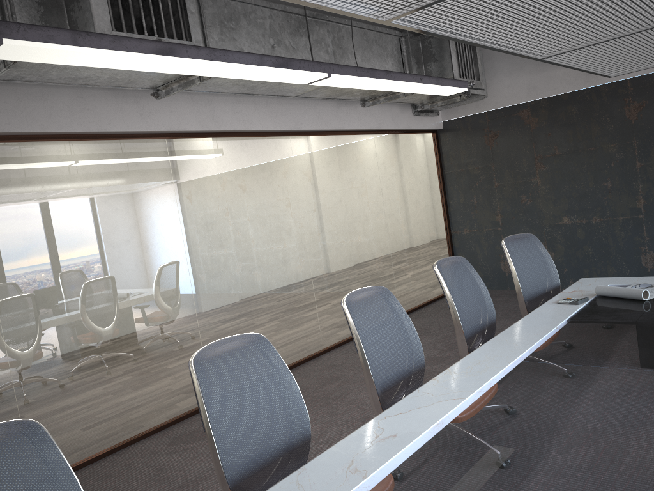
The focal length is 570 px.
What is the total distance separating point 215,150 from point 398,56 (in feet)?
6.95

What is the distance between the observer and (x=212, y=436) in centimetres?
206

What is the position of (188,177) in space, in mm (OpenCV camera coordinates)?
(-1237, -606, 5042)

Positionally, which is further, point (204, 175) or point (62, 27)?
point (204, 175)

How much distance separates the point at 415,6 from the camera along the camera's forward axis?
80.1 inches

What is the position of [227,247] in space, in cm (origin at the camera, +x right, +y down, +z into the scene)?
(-93, 2, 533)

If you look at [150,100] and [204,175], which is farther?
[204,175]

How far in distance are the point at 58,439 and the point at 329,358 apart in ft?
9.07

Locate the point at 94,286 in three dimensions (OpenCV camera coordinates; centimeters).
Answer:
(-178, 31, 433)

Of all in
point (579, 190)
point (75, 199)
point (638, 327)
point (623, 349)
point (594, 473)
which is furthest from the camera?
point (579, 190)

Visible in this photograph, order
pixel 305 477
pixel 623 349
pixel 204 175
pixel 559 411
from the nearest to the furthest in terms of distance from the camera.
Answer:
pixel 305 477 < pixel 559 411 < pixel 623 349 < pixel 204 175

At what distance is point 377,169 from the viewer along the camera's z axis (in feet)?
23.7

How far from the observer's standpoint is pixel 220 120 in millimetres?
5199

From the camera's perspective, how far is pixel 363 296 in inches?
118

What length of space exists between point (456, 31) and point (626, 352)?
1.68 metres

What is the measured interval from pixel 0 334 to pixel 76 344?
53cm

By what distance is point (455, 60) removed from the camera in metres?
5.92

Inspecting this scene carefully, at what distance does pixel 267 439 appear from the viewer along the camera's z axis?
224 centimetres

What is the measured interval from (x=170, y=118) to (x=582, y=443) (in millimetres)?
4031

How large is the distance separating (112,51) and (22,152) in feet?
6.24

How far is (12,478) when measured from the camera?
1.61 m

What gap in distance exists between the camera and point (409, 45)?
5835mm

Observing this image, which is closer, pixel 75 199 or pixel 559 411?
pixel 559 411
